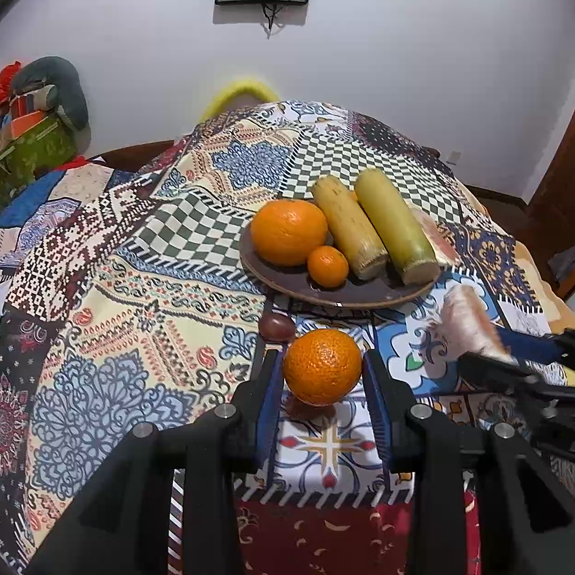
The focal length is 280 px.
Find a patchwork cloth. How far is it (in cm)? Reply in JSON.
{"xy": [134, 308], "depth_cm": 18.0}
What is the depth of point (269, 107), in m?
0.46
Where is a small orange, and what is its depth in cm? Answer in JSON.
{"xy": [323, 364], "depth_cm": 11.3}
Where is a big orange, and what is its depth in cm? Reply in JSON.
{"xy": [287, 229], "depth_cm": 21.9}
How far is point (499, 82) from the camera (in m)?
1.09
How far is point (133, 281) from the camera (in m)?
0.20
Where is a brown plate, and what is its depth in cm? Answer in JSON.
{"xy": [384, 291], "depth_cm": 22.8}
